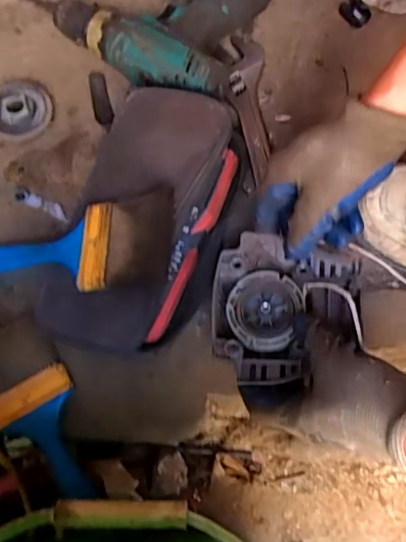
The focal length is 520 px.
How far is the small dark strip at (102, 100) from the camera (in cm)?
51.5
